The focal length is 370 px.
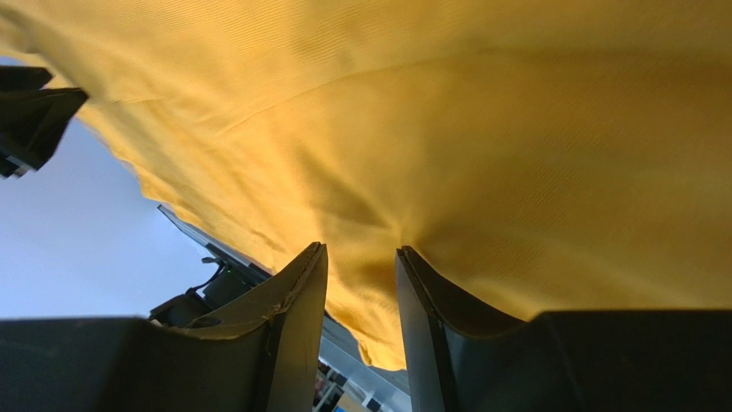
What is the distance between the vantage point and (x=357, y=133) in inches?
4.52

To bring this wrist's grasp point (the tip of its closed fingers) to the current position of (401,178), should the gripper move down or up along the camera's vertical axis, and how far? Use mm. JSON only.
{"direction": "up", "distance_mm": 25}

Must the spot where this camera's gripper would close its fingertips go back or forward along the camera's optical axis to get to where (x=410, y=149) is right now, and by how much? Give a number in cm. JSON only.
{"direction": "back", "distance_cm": 4.6}

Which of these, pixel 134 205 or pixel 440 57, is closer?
pixel 440 57

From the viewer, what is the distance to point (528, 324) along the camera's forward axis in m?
0.034

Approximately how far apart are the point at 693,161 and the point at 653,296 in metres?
0.043

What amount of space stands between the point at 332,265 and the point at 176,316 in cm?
42.3

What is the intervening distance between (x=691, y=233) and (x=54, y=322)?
0.330 ft

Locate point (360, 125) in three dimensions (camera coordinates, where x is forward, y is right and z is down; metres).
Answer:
(0.111, 0.000, -0.024)

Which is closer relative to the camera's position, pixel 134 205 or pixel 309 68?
pixel 309 68

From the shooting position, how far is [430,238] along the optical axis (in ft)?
0.417

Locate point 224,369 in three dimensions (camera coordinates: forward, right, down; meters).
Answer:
(0.049, -0.018, 0.022)

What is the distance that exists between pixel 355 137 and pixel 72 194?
0.763 metres

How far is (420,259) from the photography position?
0.388ft

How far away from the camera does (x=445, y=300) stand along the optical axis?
0.085m

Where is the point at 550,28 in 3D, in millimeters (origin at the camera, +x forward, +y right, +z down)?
(60, 31, -29)

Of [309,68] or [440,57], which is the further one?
[309,68]

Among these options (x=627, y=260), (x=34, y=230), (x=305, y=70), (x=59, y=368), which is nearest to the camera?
(x=59, y=368)

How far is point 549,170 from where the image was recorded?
80 mm

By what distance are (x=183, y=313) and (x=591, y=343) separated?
0.585 m

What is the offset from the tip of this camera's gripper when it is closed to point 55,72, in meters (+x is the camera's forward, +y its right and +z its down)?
(0.194, -0.287, -0.142)

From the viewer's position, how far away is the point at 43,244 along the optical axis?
659mm

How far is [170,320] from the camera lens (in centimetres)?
52.2

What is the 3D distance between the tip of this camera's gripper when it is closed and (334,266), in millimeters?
58

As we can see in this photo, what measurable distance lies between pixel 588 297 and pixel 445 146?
0.196ft

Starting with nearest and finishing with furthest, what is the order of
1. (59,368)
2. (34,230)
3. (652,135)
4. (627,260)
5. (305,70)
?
(59,368) → (652,135) → (627,260) → (305,70) → (34,230)

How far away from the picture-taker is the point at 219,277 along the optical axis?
1.904 feet
